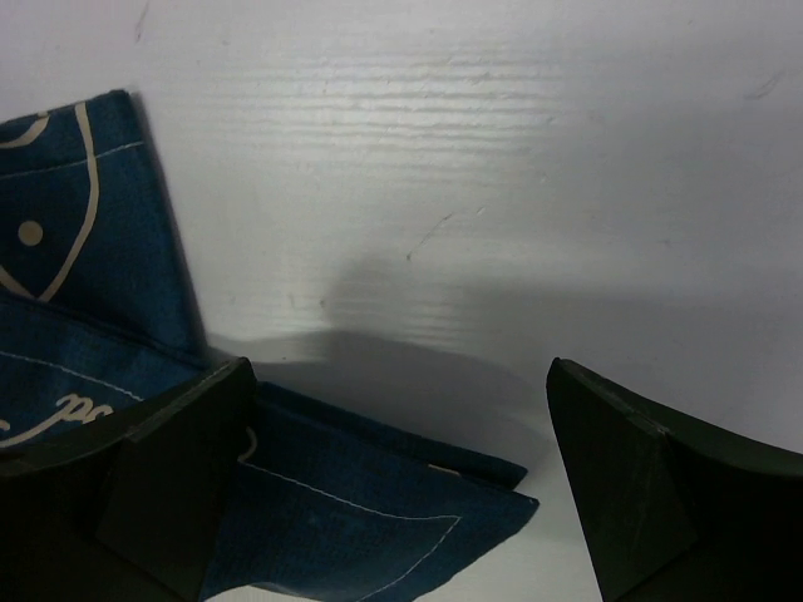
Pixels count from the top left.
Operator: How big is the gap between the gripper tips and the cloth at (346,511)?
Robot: approx. 2.0 inches
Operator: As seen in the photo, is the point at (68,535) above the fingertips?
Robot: no
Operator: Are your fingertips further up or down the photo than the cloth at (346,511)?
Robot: up
